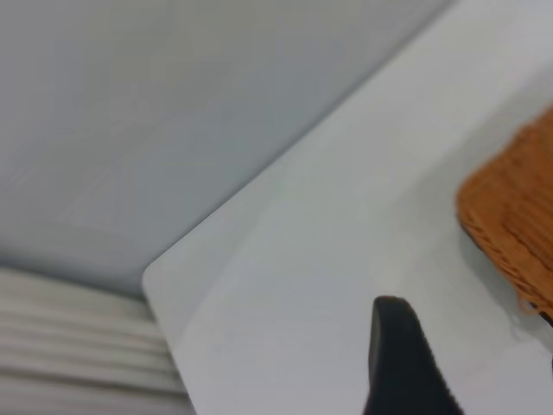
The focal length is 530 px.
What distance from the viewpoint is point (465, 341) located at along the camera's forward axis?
0.654m

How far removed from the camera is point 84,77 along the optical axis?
0.643 meters

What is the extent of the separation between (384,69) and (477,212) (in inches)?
12.98

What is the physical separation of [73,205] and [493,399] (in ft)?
2.023

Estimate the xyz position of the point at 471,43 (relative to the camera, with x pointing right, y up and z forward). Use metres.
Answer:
(0.276, 0.249, 0.782)

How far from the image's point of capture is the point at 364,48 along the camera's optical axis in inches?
32.87

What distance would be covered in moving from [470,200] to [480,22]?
33.9cm

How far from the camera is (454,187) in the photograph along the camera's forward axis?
2.364 feet

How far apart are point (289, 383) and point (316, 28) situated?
50.3 cm

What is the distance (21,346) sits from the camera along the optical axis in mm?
739

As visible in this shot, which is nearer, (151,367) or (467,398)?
(467,398)

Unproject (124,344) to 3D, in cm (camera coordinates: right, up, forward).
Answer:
(-25.0, -20.8, 84.7)

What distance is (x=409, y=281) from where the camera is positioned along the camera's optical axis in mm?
705

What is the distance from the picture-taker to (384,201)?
75.7cm

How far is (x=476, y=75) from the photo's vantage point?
76.1cm

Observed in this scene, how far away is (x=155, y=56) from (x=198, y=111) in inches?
4.44

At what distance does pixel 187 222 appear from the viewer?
93.2 cm

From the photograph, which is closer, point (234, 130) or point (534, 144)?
point (534, 144)

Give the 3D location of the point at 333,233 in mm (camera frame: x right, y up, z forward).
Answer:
(76, -29, 774)

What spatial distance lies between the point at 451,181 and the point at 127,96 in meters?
0.448
